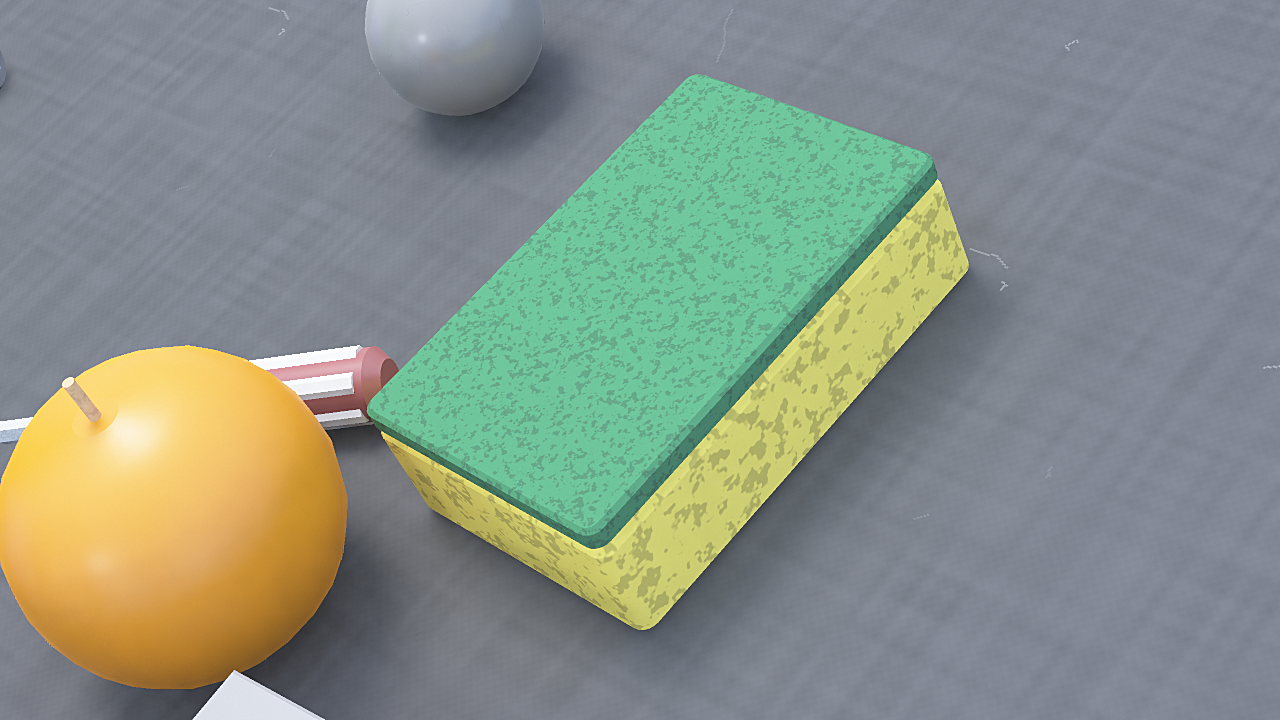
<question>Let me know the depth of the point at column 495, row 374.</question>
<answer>443 mm</answer>
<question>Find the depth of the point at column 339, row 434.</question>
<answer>497 mm</answer>
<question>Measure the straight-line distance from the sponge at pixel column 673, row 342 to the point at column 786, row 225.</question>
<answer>34 mm</answer>
